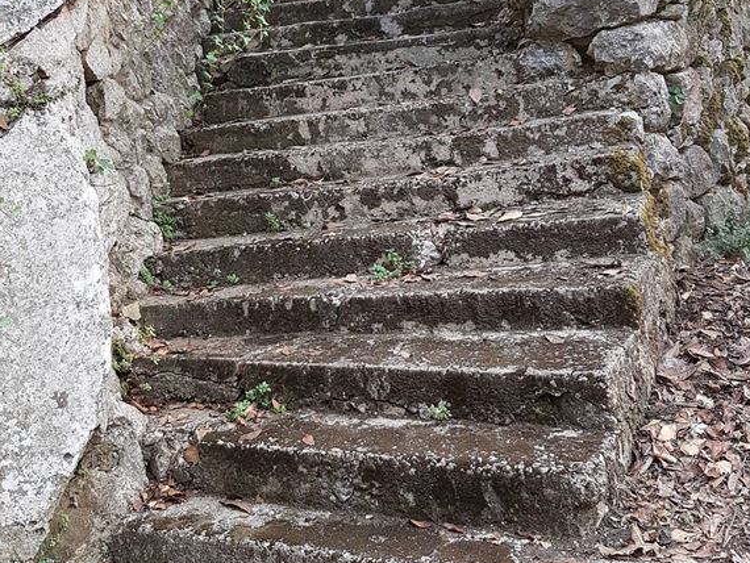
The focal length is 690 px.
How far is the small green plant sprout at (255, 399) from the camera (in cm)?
250.0
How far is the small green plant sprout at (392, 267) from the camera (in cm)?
285.5
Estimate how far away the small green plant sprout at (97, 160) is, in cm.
257.4
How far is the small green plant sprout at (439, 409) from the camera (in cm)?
224.4
